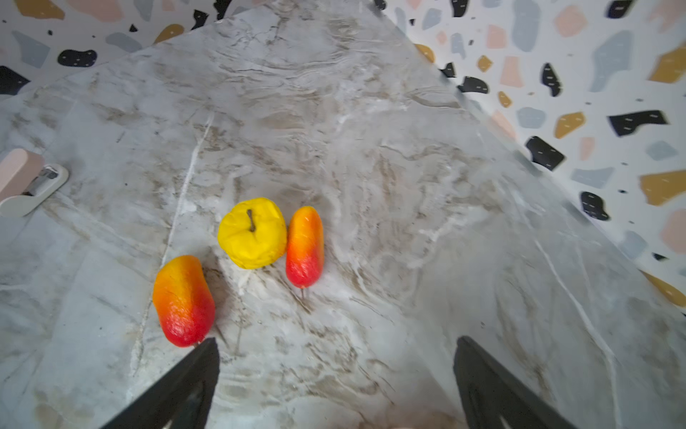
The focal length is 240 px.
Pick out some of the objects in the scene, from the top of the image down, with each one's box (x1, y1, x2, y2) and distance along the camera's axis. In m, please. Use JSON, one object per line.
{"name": "red and yellow mango", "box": [286, 206, 324, 289], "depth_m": 0.246}
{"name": "red and yellow mango", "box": [153, 255, 215, 347], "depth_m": 0.220}

